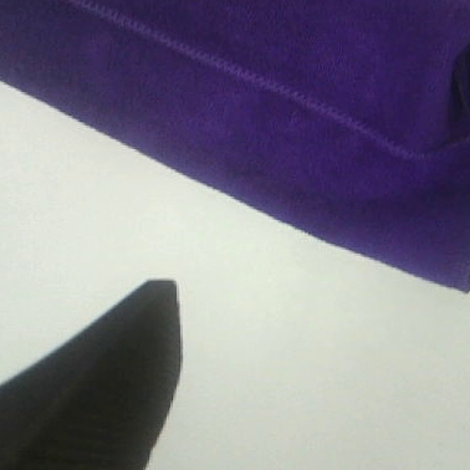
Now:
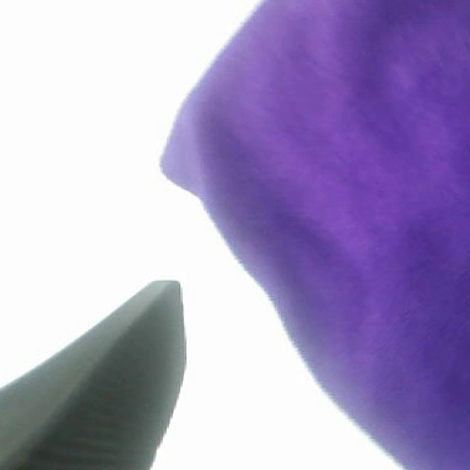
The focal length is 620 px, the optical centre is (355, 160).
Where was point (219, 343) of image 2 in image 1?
[155, 241]
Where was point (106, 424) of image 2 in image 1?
on the gripper
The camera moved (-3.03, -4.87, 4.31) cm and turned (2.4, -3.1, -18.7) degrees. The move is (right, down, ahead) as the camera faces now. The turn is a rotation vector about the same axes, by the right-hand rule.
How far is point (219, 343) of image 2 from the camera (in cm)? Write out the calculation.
Same point in image 1: (155, 241)
Lens distortion: small
Without the rotation = (155, 241) rotated by (-2.4, 3.1, 18.7) degrees = (171, 203)
Disparity in y = 203 - 343 = -140 px
Pixels from centre = 203 - 160 = 43 px
Depth = (focal length * move down - pixels from centre * move ahead) / disparity = (620 * (-4.87) - 43 * 4.31) / (-140) = (-3019.4 - 185.33) / (-140) = -3204.73 / (-140) = 22.9 cm
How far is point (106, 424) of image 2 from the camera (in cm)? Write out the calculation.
Same point in image 1: it moves with the camera, so can't triangulate
Estimated depth ~ 8.7 cm
